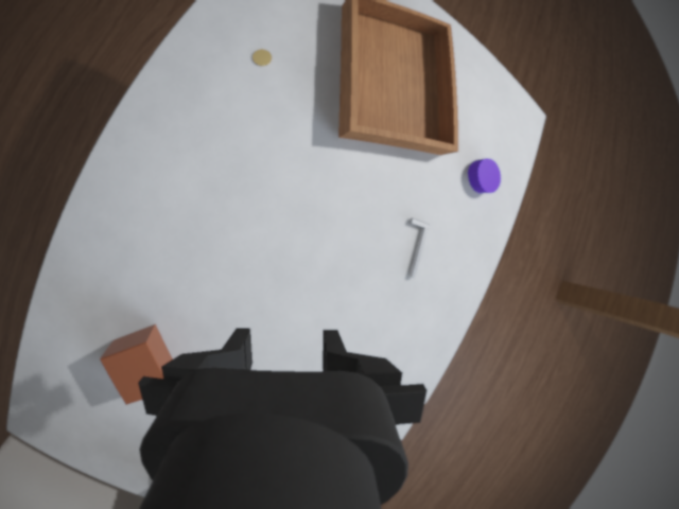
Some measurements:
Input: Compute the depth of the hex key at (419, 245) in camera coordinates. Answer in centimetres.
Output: About 38.9 cm
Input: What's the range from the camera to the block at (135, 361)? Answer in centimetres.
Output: About 24.7 cm
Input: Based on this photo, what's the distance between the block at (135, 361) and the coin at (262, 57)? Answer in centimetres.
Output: About 32.5 cm
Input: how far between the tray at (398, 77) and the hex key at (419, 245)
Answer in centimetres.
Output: About 20.3 cm
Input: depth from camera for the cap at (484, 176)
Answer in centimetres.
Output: About 39.9 cm
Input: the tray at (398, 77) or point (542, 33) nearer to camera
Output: The tray at (398, 77)
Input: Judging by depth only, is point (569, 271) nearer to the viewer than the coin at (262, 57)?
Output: No
